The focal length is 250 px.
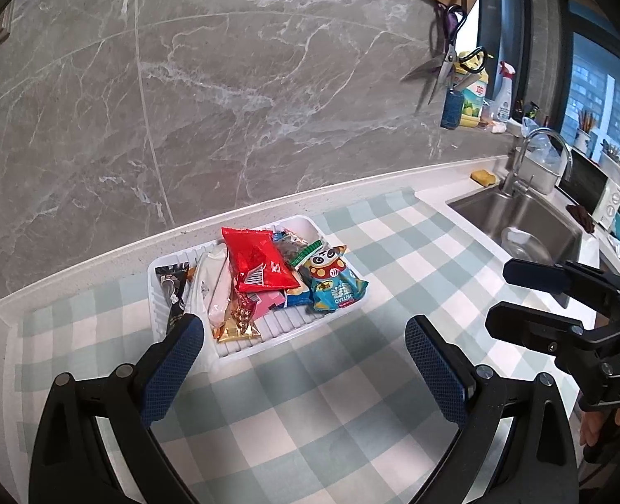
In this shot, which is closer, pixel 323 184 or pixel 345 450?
pixel 345 450

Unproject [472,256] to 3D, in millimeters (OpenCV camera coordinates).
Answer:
(361, 12, 488)

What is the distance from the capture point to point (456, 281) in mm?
434

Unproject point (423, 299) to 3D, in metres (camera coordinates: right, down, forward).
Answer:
(0.195, 0.081, 0.402)

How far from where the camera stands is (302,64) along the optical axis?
0.330m

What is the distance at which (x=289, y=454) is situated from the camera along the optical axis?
22.1 cm

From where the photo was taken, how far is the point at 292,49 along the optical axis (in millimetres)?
303

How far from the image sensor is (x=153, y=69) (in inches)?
8.89

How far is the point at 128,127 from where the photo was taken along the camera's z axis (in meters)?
0.257

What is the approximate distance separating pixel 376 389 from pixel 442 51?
2.369 feet

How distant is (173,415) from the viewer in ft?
0.777

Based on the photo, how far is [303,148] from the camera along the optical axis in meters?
0.441

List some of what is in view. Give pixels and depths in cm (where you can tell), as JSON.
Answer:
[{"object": "blue cartoon packet", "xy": [334, 285], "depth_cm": 37.1}, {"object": "steel sink", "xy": [530, 225]}, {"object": "white packet", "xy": [213, 285], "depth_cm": 34.0}, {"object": "yellow sponge", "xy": [484, 176], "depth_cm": 84.7}, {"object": "red bag", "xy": [256, 262], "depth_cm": 35.4}, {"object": "white tray", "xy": [307, 225], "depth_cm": 48.0}]

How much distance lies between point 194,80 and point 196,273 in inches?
10.79

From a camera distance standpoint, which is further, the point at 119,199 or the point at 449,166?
the point at 449,166

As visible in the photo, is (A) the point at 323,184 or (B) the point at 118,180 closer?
(B) the point at 118,180

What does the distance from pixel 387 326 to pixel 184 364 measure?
329mm

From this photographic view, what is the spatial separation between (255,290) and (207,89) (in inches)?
11.67
